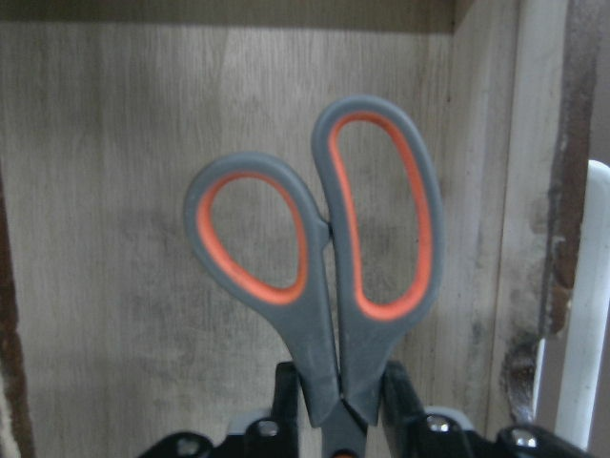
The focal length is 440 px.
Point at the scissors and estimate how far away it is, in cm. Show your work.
Pixel: (339, 391)
Edge pixels: (269, 320), (441, 211)
Apparent size = sqrt((441 - 269)^2 + (320 - 211)^2) = 204 px
Physical size ≈ 6.6 cm
Distance = focal length * physical size / apparent size = 440 * 6.6 / 204 = 14.2 cm
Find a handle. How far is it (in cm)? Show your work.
Pixel: (372, 326)
Edge pixels: (336, 263), (443, 249)
Apparent size = sqrt((443 - 336)^2 + (263 - 249)^2) = 108 px
Physical size ≈ 3.7 cm
Distance = focal length * physical size / apparent size = 440 * 3.7 / 108 = 15.1 cm
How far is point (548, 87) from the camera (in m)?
0.156
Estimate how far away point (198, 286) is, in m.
0.205
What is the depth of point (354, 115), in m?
0.138
